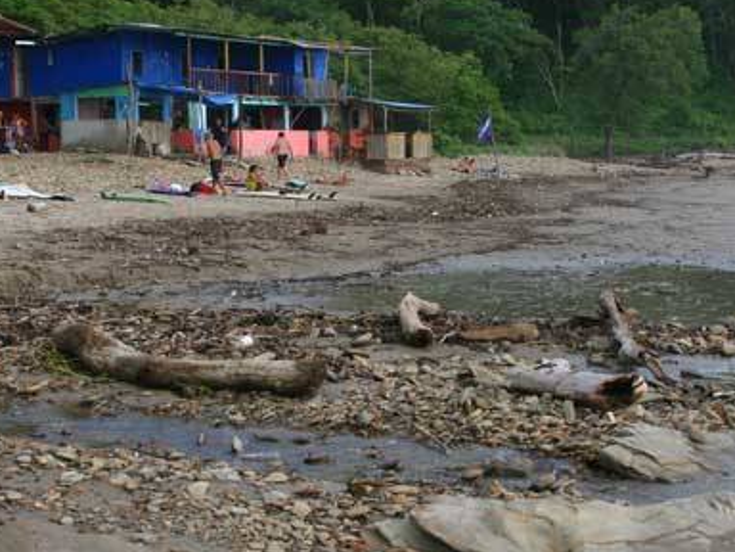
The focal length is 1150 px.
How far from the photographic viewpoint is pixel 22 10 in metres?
46.7

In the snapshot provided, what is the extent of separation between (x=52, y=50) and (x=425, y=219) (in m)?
20.9

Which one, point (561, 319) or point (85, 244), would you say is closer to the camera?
point (561, 319)

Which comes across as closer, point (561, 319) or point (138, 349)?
point (138, 349)

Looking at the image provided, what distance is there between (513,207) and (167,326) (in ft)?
68.0

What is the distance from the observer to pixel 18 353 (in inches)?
422

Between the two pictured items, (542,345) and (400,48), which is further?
(400,48)

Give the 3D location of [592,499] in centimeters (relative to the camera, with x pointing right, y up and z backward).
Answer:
(142, -141, -726)

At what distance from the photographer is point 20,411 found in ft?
29.7

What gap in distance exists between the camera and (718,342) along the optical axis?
12468 millimetres

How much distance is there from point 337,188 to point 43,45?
1482 cm

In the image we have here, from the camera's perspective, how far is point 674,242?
80.5ft

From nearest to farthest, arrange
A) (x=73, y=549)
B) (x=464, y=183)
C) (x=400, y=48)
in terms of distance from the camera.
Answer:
1. (x=73, y=549)
2. (x=464, y=183)
3. (x=400, y=48)

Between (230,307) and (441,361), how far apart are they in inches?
159

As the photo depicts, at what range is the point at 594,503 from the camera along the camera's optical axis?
21.6 feet

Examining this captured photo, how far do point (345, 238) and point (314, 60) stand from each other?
2687 cm

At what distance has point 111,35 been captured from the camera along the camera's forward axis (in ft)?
131

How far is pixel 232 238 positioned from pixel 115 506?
575 inches

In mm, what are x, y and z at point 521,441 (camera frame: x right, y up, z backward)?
(1133, -1219, -8459)

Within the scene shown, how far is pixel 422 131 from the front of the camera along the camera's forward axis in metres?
53.3

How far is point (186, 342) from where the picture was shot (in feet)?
37.8

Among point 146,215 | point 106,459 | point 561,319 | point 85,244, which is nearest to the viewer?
point 106,459

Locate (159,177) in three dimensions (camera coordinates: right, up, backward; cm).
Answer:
(-554, 263, -3047)
